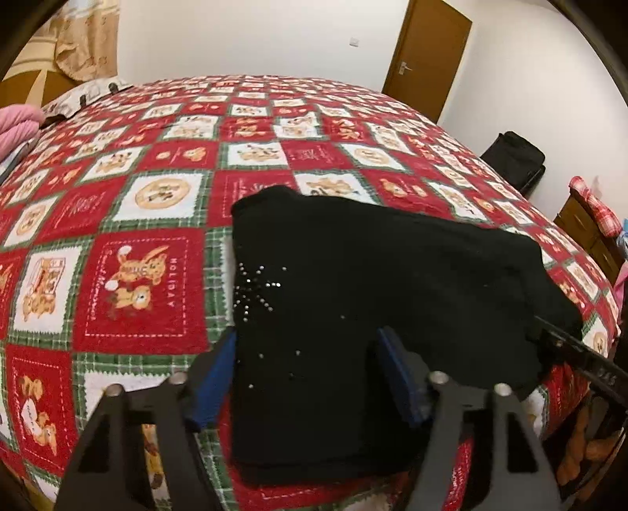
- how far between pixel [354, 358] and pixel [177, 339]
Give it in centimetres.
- 9.4 centimetres
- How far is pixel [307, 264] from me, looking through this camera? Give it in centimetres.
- 14.1 centimetres
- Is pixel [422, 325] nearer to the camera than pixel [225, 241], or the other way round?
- pixel [422, 325]
